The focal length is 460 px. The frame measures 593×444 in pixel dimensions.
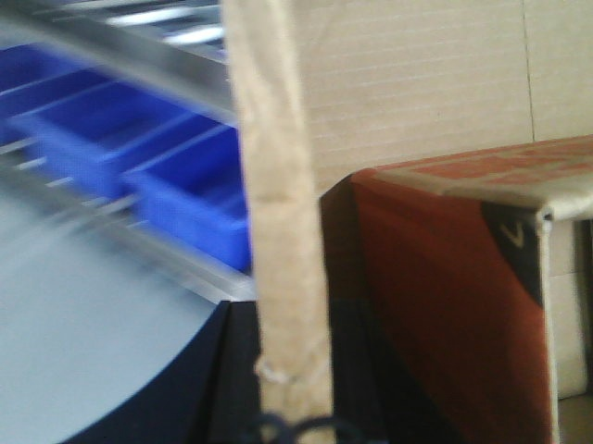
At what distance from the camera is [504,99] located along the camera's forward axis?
0.262 meters

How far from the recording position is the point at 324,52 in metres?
0.247

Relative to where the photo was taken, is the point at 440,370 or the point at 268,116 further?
the point at 440,370

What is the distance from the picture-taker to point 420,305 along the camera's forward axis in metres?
0.160

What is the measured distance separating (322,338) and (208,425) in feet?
0.077

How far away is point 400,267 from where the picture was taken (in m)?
0.173

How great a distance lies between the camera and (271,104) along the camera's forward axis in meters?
0.067

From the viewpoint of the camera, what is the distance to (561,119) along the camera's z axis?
0.876 feet

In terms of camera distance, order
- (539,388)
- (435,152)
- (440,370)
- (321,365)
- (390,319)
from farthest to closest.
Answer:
(435,152) → (390,319) → (440,370) → (539,388) → (321,365)

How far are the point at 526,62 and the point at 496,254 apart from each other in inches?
7.73

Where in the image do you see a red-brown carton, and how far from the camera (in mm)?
(445, 296), 135 mm

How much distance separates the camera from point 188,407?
0.228 ft

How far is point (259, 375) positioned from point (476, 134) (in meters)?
0.231

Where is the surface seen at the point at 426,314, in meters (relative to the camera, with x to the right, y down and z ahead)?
(0.048, 0.038, 0.155)

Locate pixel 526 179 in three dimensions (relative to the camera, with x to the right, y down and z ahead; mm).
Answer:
(62, -6, 118)

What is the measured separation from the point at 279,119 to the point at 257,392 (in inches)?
1.76

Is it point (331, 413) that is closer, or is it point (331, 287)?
point (331, 413)

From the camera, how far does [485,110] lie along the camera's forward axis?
26.2 cm
